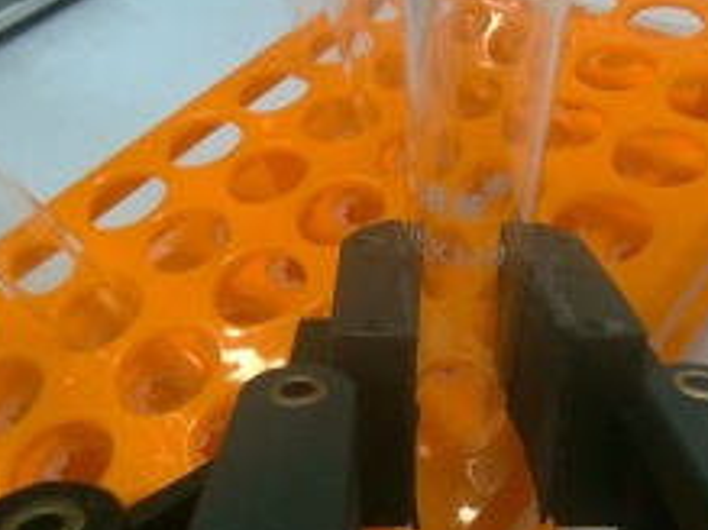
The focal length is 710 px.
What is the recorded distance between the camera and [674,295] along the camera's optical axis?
0.377ft

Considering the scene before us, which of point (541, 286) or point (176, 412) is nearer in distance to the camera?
point (541, 286)

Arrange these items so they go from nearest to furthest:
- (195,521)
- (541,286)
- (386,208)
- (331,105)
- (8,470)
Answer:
(195,521), (541,286), (8,470), (386,208), (331,105)

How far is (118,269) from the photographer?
144 millimetres

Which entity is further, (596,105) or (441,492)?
(596,105)

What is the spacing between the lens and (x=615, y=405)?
0.07 m

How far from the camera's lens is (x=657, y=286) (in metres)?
0.11

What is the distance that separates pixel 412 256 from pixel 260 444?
0.099 ft

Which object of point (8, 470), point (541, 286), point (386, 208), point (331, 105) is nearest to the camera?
point (541, 286)

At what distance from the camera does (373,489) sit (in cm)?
8.0

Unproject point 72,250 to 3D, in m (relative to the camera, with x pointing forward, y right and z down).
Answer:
(0.135, -0.052, -0.003)

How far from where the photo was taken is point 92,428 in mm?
120

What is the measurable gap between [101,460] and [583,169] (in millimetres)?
103

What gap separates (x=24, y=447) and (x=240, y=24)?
22.6cm

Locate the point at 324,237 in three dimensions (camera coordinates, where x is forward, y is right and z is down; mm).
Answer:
(143, -6, -5)

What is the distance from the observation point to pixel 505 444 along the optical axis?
0.294ft

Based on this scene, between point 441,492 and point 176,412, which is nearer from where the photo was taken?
point 441,492

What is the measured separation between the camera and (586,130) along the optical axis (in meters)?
0.14

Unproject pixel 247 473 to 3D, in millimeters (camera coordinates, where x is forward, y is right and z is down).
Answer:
(62, -9, 18)

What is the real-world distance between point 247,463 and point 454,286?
0.105ft

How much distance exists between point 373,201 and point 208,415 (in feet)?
0.18

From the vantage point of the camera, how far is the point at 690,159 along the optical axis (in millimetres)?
134

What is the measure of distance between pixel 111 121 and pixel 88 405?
17.6cm
